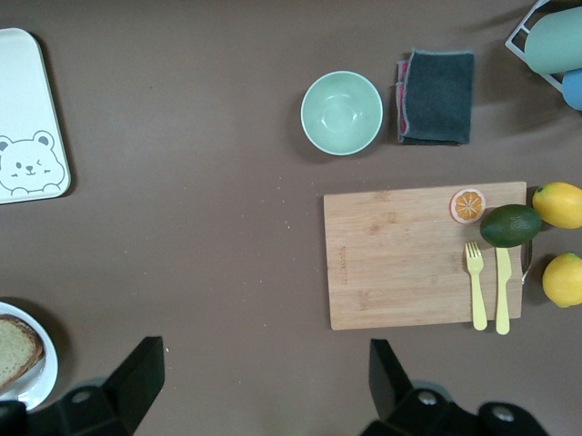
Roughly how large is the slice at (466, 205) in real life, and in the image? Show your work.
Actual size ≈ 5.6 cm
Edge pixels: (450, 205), (485, 205)
Size in pixels = 485 - 450 = 35 px
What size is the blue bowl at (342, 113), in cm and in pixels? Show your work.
Actual size ≈ 12.0 cm
Edge pixels: (341, 71), (341, 154)
Size in pixels = 154 - 71 = 83 px
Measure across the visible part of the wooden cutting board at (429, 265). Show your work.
Actual size ≈ 23.6 cm
Edge pixels: (424, 188), (433, 323)
Size in pixels = sqrt((433 - 424)^2 + (323 - 188)^2) = 135 px
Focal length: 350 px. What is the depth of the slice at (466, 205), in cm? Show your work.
Distance = focal length * actual size / size in pixels = 350 * 5.6 / 35 = 56.0 cm
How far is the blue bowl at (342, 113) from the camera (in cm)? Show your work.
Distance = focal length * actual size / size in pixels = 350 * 12.0 / 83 = 50.6 cm
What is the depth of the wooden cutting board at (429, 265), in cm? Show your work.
Distance = focal length * actual size / size in pixels = 350 * 23.6 / 135 = 61.2 cm
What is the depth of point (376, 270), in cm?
59.2
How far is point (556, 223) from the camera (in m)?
0.55
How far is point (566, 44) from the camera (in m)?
0.45
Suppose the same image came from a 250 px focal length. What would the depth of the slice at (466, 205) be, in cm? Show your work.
Distance = focal length * actual size / size in pixels = 250 * 5.6 / 35 = 40.0 cm
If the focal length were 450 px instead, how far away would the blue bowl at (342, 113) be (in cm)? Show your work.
Distance = focal length * actual size / size in pixels = 450 * 12.0 / 83 = 65.1 cm
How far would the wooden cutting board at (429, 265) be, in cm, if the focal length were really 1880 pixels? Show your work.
Distance = focal length * actual size / size in pixels = 1880 * 23.6 / 135 = 328.7 cm
